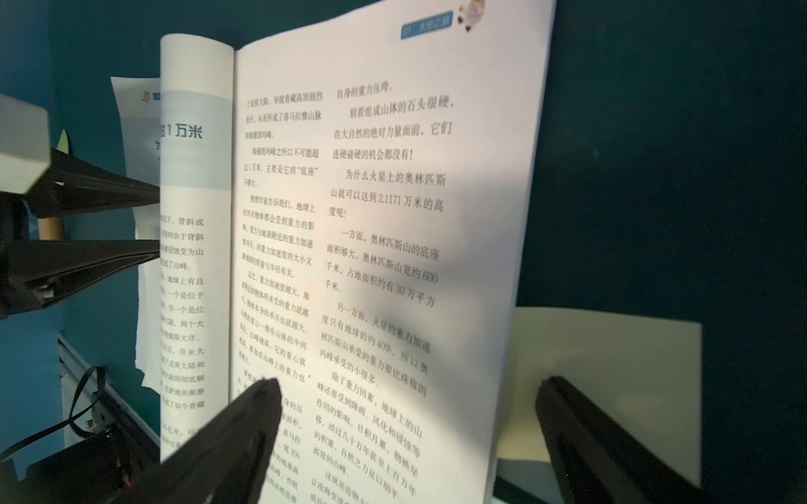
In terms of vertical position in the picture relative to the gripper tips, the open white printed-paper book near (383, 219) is further up.
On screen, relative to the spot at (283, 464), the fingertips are higher.
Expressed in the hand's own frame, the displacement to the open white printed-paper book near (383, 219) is 0.4 inches left, 1.6 inches up and 2.1 inches forward.
